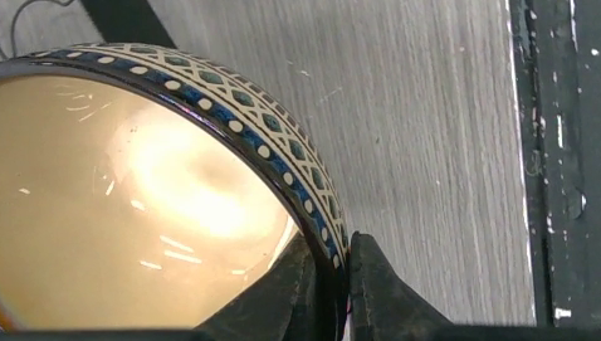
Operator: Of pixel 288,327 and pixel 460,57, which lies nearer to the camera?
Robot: Pixel 288,327
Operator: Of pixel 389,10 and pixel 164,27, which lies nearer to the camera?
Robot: Pixel 389,10
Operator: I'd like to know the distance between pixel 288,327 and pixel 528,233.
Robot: 0.256 meters
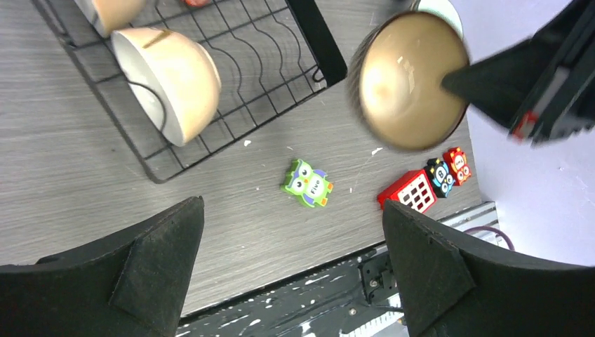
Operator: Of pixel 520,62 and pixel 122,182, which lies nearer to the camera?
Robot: Pixel 520,62
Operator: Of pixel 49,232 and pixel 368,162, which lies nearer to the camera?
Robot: Pixel 49,232
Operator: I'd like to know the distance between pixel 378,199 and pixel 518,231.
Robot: 0.376 meters
